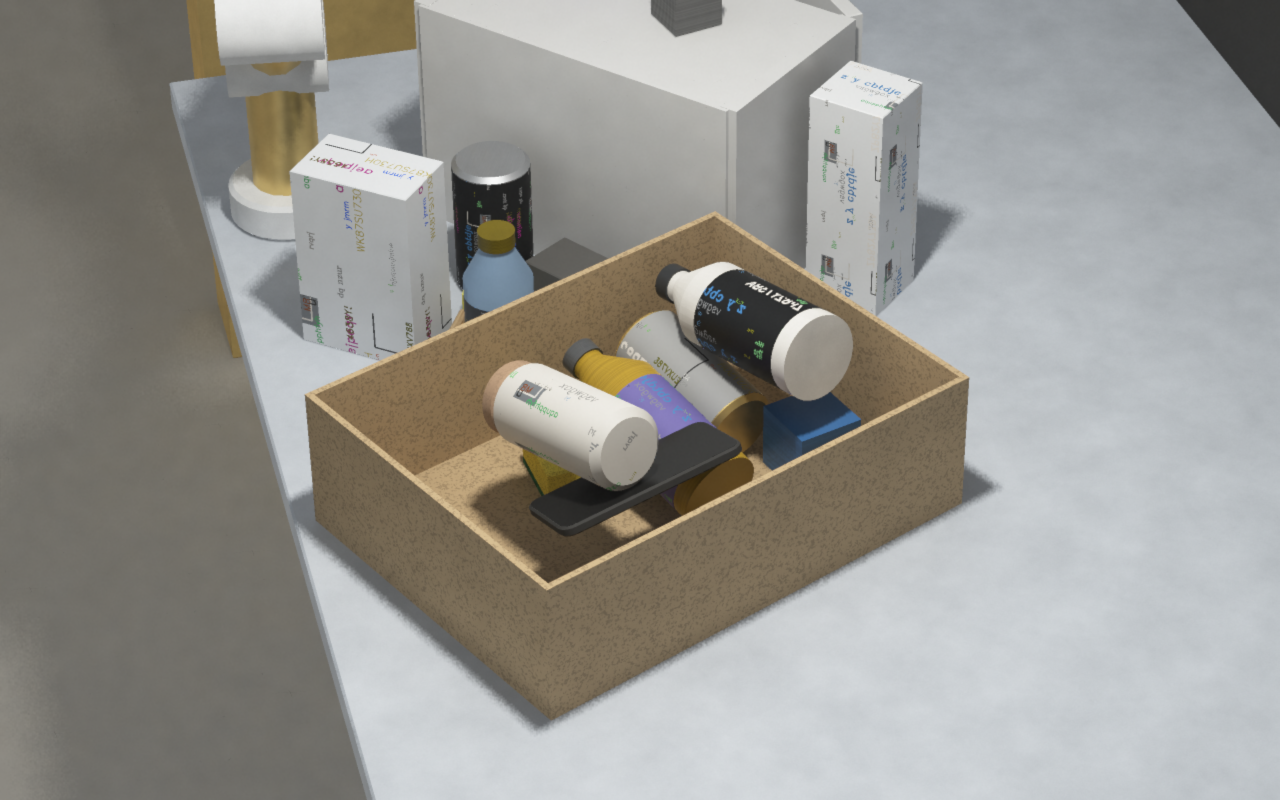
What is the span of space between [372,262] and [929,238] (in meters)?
0.51

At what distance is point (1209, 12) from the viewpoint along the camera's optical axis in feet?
10.19

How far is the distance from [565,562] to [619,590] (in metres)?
0.17

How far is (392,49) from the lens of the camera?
413.4cm

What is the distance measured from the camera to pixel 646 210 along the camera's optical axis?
272.3cm

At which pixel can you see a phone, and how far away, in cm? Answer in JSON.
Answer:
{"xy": [663, 475], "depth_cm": 239.3}

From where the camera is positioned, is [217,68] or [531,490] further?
[217,68]

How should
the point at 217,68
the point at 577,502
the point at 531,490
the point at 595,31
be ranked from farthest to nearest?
the point at 217,68
the point at 595,31
the point at 531,490
the point at 577,502

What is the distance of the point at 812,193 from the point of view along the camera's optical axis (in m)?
2.71

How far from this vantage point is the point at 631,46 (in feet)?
8.86

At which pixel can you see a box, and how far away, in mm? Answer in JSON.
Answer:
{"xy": [863, 183], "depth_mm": 2678}

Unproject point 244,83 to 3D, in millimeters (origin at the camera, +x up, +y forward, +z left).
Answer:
(267, 2768, 334)

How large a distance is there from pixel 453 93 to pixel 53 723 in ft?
4.16

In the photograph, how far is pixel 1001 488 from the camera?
2555 mm

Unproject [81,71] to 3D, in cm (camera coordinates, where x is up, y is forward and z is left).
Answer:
(49.7, 496.1, 84.5)

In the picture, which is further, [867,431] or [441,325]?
[441,325]

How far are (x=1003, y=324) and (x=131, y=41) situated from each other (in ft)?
8.48

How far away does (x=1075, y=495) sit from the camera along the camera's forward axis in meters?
2.55

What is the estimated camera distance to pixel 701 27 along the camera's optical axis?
2.72 meters
